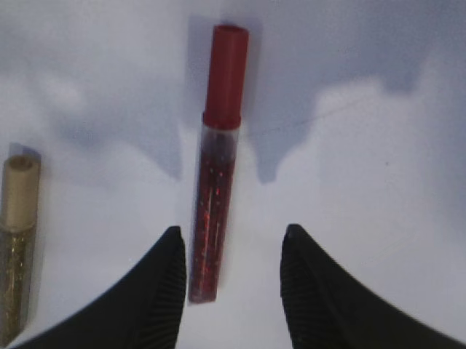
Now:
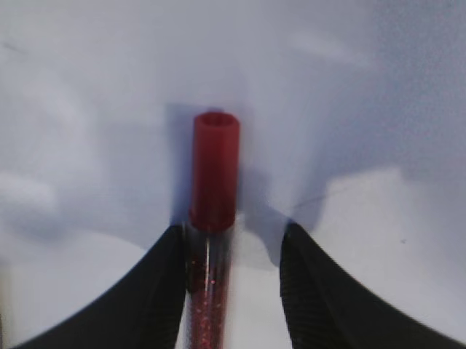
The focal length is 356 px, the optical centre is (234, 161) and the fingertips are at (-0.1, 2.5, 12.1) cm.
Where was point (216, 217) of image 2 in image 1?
[224, 117]
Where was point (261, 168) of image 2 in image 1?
[265, 85]
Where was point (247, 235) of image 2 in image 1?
[249, 150]
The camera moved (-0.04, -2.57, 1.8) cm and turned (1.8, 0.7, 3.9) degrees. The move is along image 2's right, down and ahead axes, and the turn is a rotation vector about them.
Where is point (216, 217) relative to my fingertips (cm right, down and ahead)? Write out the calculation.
Match in image 1: (224, 117)
Lens distortion: small
Without the rotation = (224, 117) rotated by (-1.8, -0.7, -3.9) degrees = (217, 129)
Parallax in y = 129 - 217 = -88 px
Pixels from centre = 129 - 161 = -32 px
Depth = (focal length · move down - pixels from centre · move ahead) / parallax = (356 · (-2.57) - (-32) · 1.8) / (-88) = (-914.92 - (-57.6)) / (-88) = -857.32 / (-88) = 9.7 cm
Right of the camera = (x - centre x) · depth / focal length = (216 - 234) · 9.7 / 356 = -0.5 cm
Down from the camera = (y - centre y) · depth / focal length = (217 - 161) · 9.7 / 356 = 1.5 cm
From the fingertips = (right, down, depth) - fingertips = (-0.5, 1.5, 9.7) - (-0.1, 2.5, 12.1) = (-0.4, -1.0, -2.4) cm
Between the fingers? no
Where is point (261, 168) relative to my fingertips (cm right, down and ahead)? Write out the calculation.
Match in image 1: (265, 85)
Lens distortion: small
Without the rotation = (265, 85) rotated by (-1.8, -0.7, -3.9) degrees = (256, 95)
Parallax in y = 95 - 168 = -73 px
Pixels from centre = 95 - 161 = -66 px
Depth = (focal length · move down - pixels from centre · move ahead) / parallax = (356 · (-2.57) - (-66) · 1.8) / (-73) = (-914.92 - (-118.8)) / (-73) = -796.12 / (-73) = 10.9 cm
Right of the camera = (x - centre x) · depth / focal length = (261 - 234) · 10.9 / 356 = 0.8 cm
Down from the camera = (y - centre y) · depth / focal length = (168 - 161) · 10.9 / 356 = 0.2 cm
From the fingertips = (right, down, depth) - fingertips = (0.8, 0.2, 10.9) - (-0.1, 2.5, 12.1) = (0.9, -2.3, -1.2) cm
Between the fingers? no
